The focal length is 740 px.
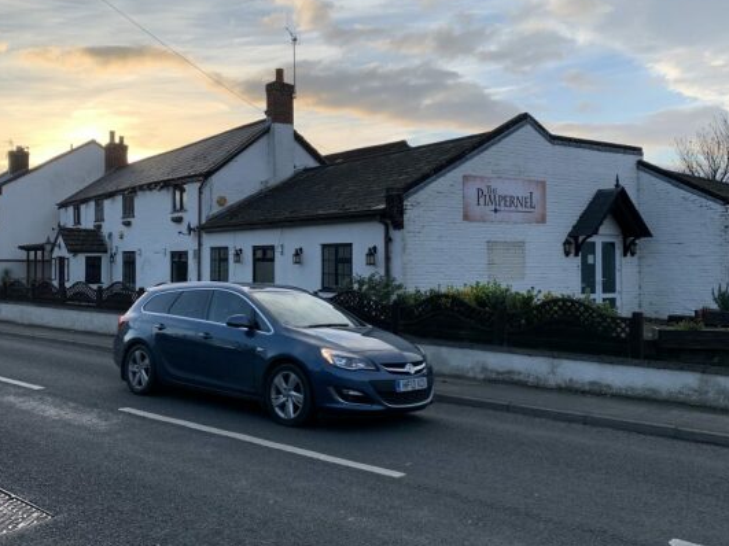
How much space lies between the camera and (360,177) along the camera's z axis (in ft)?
76.9

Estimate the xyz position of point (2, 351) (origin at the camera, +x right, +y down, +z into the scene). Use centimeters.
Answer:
(-769, 168, 1550)

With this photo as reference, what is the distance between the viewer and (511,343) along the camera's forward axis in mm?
12513

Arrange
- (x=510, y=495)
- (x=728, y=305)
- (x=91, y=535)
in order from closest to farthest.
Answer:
(x=91, y=535) < (x=510, y=495) < (x=728, y=305)

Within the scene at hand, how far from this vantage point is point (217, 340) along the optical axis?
9.42 meters

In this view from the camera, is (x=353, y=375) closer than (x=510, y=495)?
No

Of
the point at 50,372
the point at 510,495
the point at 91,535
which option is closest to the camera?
the point at 91,535

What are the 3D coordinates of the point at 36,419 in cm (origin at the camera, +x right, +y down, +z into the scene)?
(-389, 173, 869)

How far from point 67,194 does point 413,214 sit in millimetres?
28405

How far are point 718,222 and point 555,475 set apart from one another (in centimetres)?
1816

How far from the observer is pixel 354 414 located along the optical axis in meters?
8.29

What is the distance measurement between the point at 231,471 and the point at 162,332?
3.96m

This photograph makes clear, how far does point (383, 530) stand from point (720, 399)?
666 cm

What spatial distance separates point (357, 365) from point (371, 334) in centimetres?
98

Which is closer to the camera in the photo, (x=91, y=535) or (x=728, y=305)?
(x=91, y=535)

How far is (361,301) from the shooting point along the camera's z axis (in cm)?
1461

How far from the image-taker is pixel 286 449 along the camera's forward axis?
7513 mm

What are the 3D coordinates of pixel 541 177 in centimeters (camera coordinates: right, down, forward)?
(531, -287, 2247)

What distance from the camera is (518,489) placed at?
6.46m

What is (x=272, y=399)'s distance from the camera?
8731 millimetres

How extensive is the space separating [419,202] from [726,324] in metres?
7.62

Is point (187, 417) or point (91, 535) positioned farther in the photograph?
point (187, 417)

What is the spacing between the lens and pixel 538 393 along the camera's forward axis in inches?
448
